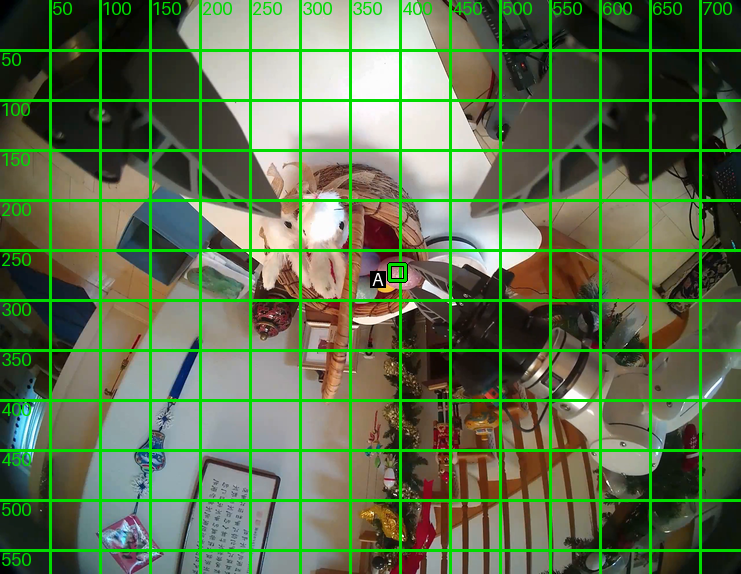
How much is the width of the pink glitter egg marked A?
41 millimetres

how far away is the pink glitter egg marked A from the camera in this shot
341 millimetres

